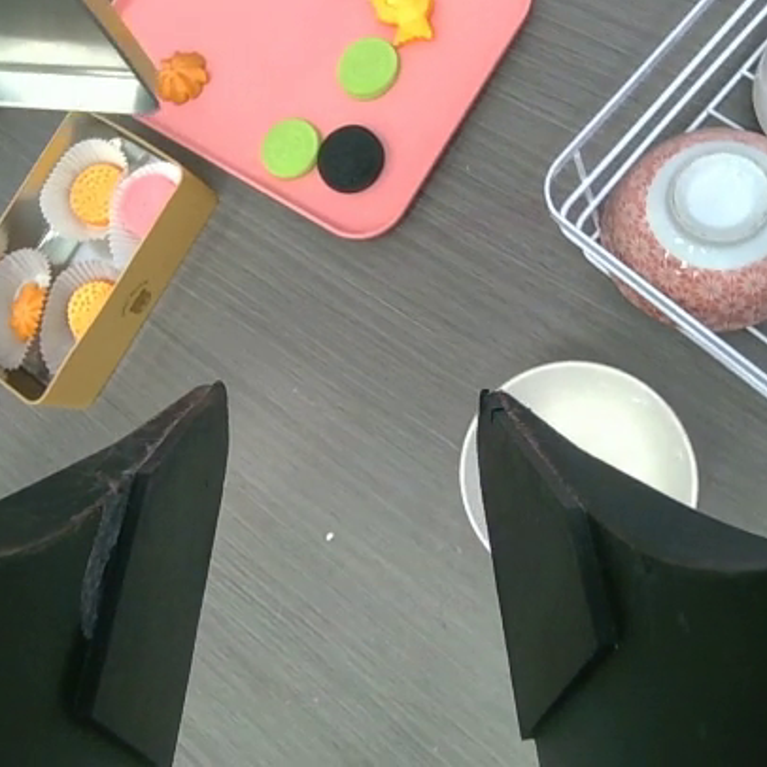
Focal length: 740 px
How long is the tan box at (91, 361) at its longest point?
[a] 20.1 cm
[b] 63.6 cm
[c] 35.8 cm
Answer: [a] 20.1 cm
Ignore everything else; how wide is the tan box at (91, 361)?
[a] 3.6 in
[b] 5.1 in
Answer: [b] 5.1 in
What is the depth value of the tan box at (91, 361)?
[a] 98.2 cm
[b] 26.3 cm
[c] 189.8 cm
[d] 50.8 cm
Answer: [d] 50.8 cm
